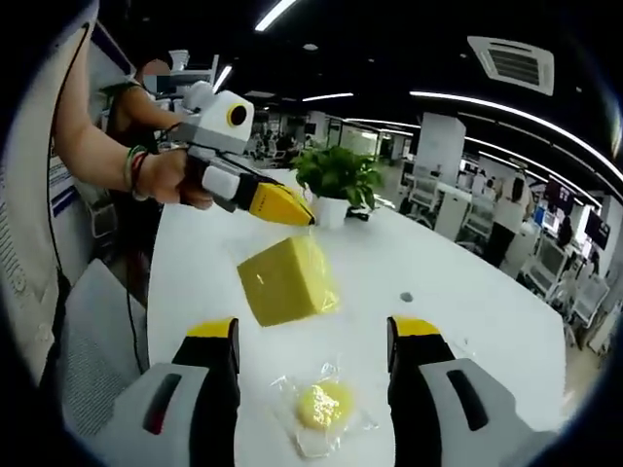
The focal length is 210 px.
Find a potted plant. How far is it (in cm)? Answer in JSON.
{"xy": [341, 177], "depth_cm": 70.0}
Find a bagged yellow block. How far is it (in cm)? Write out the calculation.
Location: (286, 279)
Edges: (275, 244), (299, 318)
Apparent size = √((299 − 275)² + (318 − 244)²) = 78 px
Physical size ≈ 6.7 cm
Distance = focal length × physical size ÷ apparent size = 210 × 6.7 ÷ 78 = 18.0 cm
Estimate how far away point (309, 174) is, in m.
0.765
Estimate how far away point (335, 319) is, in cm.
40.7
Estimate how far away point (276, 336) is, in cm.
35.1
